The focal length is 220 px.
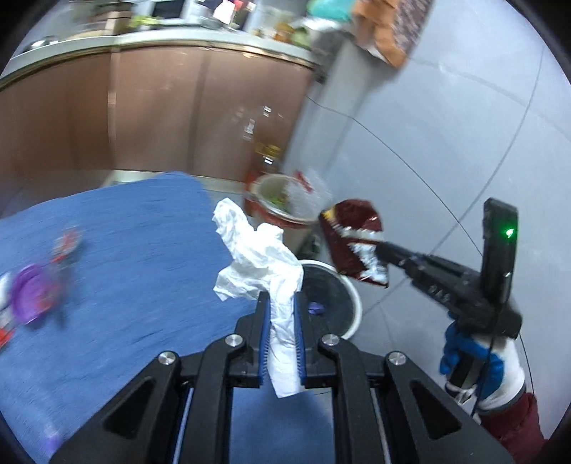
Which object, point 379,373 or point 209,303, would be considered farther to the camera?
point 209,303

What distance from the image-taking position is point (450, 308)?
0.430 feet

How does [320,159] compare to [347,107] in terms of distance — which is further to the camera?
[320,159]

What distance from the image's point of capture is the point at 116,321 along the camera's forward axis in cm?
17.8

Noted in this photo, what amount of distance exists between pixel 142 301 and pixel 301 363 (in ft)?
0.708

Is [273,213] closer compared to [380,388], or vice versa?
[380,388]

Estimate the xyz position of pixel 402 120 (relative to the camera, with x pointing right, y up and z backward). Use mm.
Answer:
(332, 333, -476)

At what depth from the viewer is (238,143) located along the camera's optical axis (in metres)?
0.928

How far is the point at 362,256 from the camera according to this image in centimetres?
22.1

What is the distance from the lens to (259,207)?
71.5 cm

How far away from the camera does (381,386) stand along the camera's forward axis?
6.0 centimetres

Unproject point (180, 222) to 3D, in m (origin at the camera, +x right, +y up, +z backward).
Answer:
(-0.153, 0.027, -0.301)

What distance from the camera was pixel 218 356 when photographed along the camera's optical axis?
6.6 centimetres

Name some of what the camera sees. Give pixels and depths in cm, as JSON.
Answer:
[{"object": "blue worktop", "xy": [143, 250], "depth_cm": 24.8}, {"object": "white tissue", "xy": [257, 257], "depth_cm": 12.5}]

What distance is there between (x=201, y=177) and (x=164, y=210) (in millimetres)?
808

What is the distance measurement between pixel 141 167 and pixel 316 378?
1206 millimetres

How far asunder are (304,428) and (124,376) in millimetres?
191

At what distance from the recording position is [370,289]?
1.884 ft
